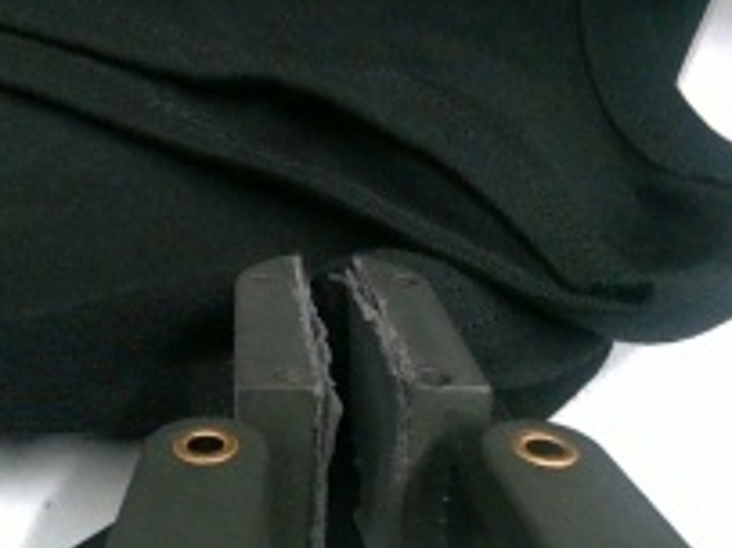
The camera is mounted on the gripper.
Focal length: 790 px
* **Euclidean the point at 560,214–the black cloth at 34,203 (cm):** 9.8
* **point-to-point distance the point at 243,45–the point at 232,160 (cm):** 3.3
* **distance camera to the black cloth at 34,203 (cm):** 14.2
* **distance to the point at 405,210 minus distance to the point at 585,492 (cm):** 7.8
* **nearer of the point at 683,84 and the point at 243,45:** point at 243,45
